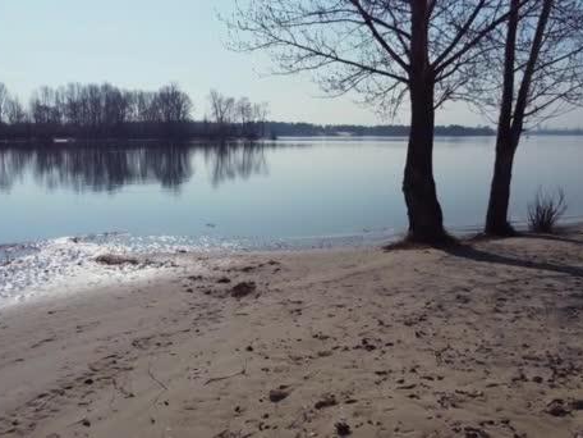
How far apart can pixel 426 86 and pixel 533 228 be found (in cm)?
575

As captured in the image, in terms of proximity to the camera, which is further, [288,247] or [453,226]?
[453,226]

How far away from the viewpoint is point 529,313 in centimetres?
558

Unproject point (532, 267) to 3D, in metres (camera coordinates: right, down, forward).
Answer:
(3.34, 0.67, 7.61)

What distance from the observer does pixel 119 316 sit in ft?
24.5

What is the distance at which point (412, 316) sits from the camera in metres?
5.77

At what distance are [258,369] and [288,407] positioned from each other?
2.80 ft

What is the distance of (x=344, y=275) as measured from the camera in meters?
8.24

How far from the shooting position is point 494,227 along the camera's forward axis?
12141mm

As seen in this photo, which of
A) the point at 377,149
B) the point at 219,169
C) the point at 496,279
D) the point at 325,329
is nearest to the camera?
the point at 325,329

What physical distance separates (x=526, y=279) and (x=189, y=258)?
7.44m

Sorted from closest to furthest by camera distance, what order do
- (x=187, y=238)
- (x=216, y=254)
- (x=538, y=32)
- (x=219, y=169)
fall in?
(x=538, y=32) < (x=216, y=254) < (x=187, y=238) < (x=219, y=169)

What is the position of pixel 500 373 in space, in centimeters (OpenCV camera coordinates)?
(161, 119, 423)

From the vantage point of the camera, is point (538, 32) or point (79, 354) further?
point (538, 32)

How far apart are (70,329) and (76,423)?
301cm

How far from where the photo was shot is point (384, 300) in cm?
654

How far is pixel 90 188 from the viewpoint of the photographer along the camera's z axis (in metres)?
29.0

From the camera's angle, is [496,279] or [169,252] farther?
[169,252]

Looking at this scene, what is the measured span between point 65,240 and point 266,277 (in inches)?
327

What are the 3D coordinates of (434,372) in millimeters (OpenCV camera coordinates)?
(1129, 1211, 4351)

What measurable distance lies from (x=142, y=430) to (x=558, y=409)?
2.88 meters

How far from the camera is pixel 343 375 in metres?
4.43

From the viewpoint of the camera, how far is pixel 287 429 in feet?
12.1
